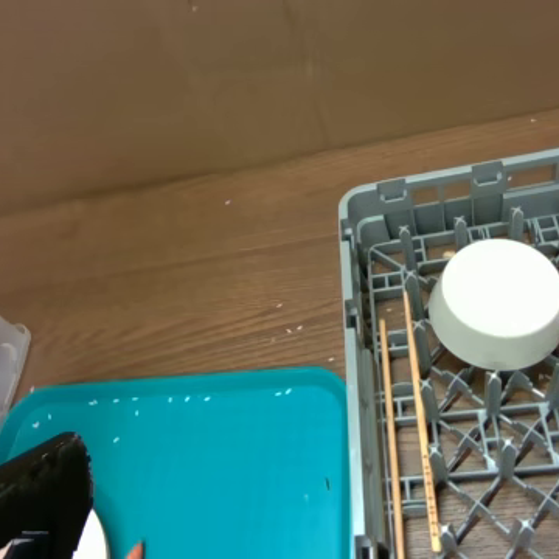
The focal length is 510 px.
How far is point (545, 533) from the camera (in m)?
0.39
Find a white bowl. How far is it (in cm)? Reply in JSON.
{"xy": [496, 302], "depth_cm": 41.2}
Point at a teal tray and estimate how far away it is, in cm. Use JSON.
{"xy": [216, 447], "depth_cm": 50.4}
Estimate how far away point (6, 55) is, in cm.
60.6
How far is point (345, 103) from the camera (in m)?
0.66
